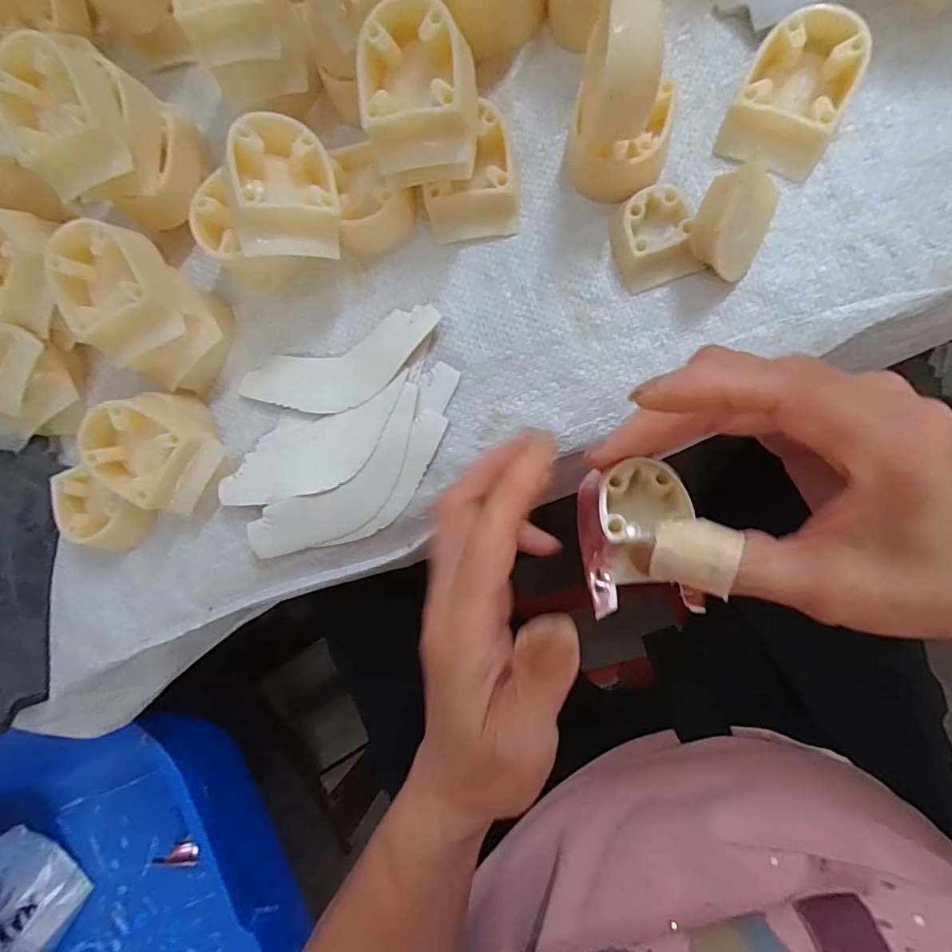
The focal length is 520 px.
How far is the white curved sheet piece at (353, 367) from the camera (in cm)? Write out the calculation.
Opposite edges: (240, 394), (441, 317)
Actual size ≈ 11.5 cm
Apparent size = √((441 − 240)² + (394 − 317)²) = 215 px
Distance = focal length × actual size / apparent size = 520 × 11.5 / 215 = 27.8 cm
